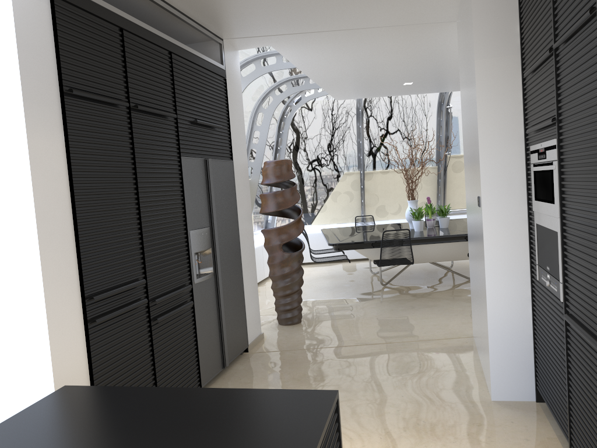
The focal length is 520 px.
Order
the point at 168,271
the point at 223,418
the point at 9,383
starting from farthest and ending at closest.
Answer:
the point at 168,271 > the point at 9,383 > the point at 223,418

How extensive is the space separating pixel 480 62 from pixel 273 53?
3773mm

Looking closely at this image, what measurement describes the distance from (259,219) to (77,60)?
7334mm

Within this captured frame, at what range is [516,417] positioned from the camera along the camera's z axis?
3.19 meters

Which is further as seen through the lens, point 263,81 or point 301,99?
point 301,99

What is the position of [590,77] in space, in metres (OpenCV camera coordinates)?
(1.15, -0.57, 2.03)

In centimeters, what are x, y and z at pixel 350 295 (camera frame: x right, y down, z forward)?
(70, 97, 704)

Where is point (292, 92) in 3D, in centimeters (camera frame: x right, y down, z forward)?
(-9, -208, 818)

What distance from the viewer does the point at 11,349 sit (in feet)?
8.13

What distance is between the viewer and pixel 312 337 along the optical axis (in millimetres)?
5206

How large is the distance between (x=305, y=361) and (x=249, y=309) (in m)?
0.82

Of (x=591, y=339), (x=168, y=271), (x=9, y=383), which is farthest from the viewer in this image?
(x=168, y=271)

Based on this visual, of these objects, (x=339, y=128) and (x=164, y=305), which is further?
(x=339, y=128)

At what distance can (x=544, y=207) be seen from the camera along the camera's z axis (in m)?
2.83

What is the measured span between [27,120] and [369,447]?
2.48 meters

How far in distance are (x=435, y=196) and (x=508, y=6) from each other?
7301mm

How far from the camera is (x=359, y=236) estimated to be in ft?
24.0

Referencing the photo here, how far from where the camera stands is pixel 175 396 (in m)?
1.70

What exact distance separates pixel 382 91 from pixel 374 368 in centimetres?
505

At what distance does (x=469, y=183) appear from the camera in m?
4.27

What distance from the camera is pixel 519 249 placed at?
3333 millimetres

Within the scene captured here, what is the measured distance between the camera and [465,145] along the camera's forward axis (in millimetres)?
4485

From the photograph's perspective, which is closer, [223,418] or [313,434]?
[313,434]
